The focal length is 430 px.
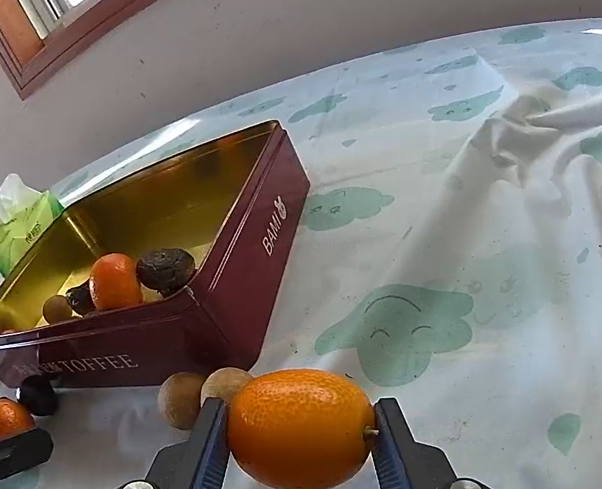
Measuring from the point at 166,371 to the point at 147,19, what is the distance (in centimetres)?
72.8

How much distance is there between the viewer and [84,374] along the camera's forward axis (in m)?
0.211

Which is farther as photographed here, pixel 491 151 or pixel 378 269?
pixel 491 151

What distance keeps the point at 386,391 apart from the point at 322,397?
2.02 inches

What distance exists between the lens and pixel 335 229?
0.812 ft

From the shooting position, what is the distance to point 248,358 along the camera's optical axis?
7.26 inches

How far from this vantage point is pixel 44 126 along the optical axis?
0.900 meters

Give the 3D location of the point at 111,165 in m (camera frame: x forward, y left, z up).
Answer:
(0.658, 0.312, 0.138)

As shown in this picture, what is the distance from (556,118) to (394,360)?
0.683ft

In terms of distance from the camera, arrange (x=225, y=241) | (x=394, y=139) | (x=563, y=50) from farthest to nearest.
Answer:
(x=563, y=50) → (x=394, y=139) → (x=225, y=241)

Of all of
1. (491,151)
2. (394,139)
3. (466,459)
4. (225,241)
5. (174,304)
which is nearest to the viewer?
(466,459)

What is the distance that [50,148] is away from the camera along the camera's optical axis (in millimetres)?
939

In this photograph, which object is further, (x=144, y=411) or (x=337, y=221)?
(x=337, y=221)

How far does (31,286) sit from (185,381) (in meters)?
0.241

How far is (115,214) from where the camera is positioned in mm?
370

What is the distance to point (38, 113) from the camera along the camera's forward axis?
0.877 meters

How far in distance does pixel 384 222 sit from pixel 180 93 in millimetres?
670

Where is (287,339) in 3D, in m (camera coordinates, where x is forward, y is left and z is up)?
(0.187, 0.006, -0.042)

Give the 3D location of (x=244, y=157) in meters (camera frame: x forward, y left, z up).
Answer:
(0.314, 0.041, 0.065)

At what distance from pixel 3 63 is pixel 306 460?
43.89 inches

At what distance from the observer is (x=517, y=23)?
0.534m

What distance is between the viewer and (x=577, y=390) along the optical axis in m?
0.109
